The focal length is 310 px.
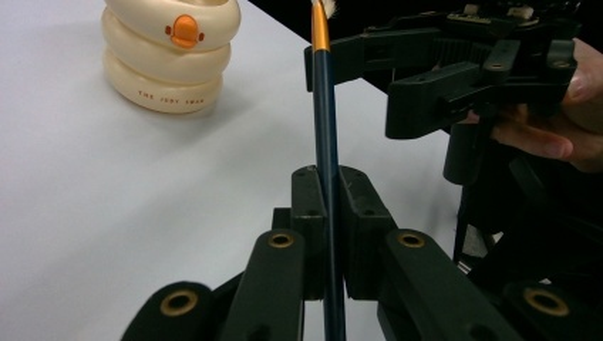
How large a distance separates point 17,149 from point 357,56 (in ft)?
0.746

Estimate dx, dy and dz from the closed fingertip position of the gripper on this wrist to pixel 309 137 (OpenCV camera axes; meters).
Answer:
(-0.001, -0.045, 0.227)

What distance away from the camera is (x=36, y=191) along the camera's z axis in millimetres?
190

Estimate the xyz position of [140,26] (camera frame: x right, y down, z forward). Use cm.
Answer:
(-11.3, -10.1, 21.4)

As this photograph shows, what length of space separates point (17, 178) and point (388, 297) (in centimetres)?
23.2

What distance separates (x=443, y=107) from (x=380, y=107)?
13.44 inches

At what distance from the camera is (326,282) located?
0.084m

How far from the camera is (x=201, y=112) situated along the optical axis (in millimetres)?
296

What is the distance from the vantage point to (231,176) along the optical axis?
26.1 cm

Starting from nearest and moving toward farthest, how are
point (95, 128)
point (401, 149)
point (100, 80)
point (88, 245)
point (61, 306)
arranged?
point (61, 306) → point (88, 245) → point (95, 128) → point (100, 80) → point (401, 149)

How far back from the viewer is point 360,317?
0.735ft

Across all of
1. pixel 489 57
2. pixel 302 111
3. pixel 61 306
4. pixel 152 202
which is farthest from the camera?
pixel 302 111

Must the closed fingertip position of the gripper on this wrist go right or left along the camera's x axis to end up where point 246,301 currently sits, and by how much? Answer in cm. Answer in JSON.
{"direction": "left", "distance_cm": 1.9}

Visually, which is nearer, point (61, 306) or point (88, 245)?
point (61, 306)

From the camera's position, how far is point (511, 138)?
19.4 cm

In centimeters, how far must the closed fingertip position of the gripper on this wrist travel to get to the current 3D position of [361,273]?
4.1

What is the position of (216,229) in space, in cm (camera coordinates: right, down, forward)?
(-6.1, 4.2, 22.3)

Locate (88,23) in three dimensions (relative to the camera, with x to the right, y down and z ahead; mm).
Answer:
(-219, -152, 315)

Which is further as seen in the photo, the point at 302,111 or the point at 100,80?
the point at 302,111

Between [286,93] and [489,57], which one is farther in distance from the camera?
[286,93]

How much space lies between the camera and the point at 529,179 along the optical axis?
0.296 metres

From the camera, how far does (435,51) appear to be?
180 mm

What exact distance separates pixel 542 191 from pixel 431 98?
0.248 meters

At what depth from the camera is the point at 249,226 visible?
23.7 cm

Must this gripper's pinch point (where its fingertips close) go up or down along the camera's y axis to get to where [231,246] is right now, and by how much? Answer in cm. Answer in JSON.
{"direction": "down", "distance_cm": 4.6}

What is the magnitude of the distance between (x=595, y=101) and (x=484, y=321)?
0.622 feet

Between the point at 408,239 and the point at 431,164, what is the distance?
37.3 cm
